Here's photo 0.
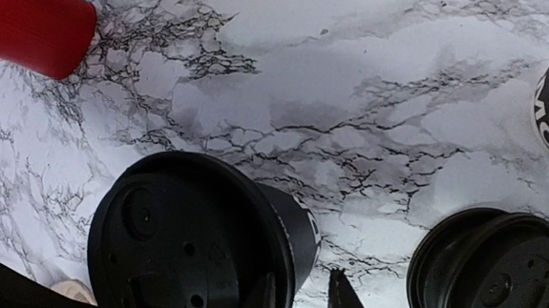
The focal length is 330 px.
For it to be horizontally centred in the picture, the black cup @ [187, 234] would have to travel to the right.
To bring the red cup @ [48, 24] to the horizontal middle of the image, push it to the right.
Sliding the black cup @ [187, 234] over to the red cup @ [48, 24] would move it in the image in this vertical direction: up.
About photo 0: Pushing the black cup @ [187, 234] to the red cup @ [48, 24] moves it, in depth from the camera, farther
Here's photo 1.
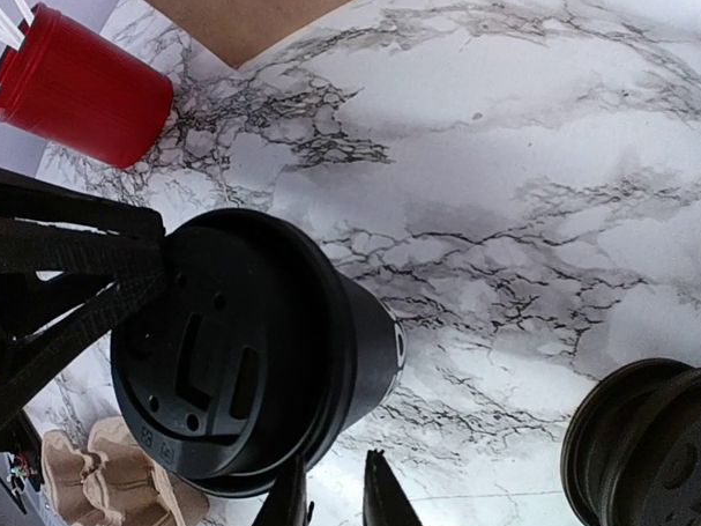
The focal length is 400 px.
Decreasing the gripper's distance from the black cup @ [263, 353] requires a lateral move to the left.
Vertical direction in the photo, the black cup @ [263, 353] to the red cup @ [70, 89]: up.
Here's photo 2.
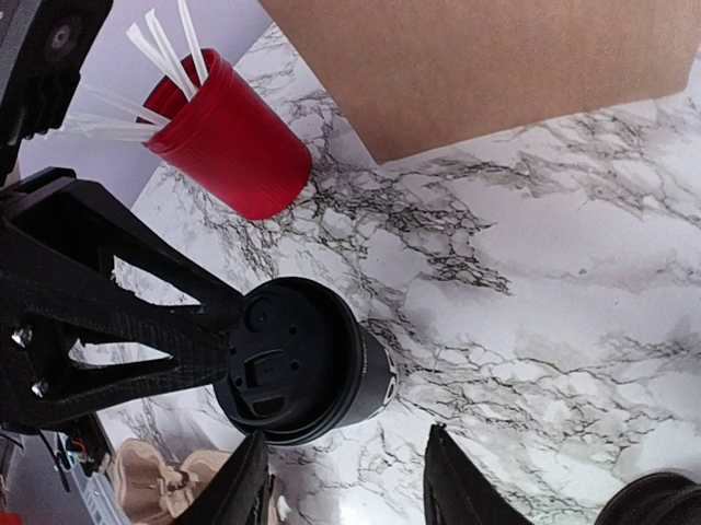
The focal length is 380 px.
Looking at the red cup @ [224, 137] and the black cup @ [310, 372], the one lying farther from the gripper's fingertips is the red cup.
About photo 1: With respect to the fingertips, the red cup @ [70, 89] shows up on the left side of the frame.
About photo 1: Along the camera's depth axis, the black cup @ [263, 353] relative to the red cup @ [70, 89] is closer.
